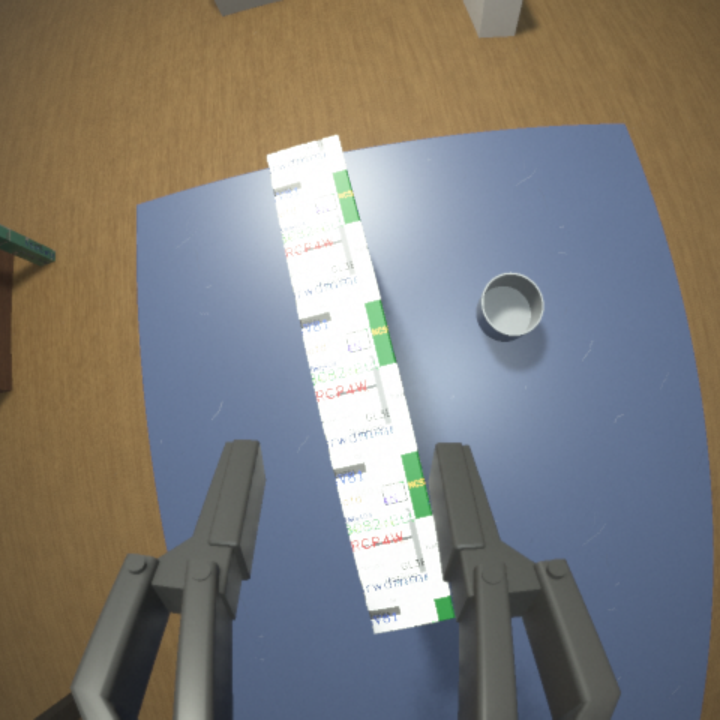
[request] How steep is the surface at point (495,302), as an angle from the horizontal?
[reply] 0°.
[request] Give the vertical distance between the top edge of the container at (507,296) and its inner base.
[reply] 1.4 inches.
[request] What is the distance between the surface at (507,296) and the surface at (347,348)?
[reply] 9.2 inches.
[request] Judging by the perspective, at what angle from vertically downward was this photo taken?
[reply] 9°.
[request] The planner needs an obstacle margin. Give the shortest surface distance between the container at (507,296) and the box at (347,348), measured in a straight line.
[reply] 3.0 inches.
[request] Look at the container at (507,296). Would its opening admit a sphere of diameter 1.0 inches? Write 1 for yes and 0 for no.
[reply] 1
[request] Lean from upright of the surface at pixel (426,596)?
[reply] 90°.
